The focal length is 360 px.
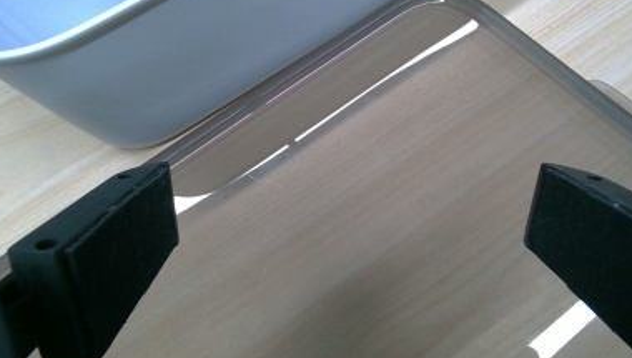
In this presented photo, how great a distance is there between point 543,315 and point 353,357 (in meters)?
0.075

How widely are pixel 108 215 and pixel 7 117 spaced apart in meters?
0.188

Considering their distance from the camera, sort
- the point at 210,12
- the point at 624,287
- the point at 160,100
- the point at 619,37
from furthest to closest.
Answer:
1. the point at 619,37
2. the point at 160,100
3. the point at 210,12
4. the point at 624,287

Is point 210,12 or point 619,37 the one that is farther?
point 619,37

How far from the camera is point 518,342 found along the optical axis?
0.135m

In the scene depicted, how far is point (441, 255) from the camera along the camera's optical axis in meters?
0.150

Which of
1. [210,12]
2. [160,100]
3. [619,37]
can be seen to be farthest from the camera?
[619,37]

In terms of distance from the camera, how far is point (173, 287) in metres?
0.157

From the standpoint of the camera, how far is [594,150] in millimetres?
159

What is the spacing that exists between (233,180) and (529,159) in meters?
0.137

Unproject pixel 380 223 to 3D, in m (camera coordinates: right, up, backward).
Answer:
(0.028, -0.020, -0.157)

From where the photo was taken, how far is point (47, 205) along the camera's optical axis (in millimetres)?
177

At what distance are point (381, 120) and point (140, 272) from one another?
0.129 meters

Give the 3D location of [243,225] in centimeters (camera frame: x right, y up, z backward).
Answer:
(-3.2, -2.1, -16.3)

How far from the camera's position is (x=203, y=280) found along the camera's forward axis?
0.157 metres

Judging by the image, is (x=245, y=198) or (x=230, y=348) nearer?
(x=230, y=348)

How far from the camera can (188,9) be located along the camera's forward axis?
12.3 cm

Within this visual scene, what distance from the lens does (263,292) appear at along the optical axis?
0.152 metres

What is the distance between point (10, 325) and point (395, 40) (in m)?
0.189

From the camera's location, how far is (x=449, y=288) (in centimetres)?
14.5

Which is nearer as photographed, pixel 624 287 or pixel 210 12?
pixel 624 287

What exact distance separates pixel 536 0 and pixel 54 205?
0.272 m

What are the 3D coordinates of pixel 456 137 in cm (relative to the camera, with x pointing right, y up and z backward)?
(6.6, 2.0, -16.8)
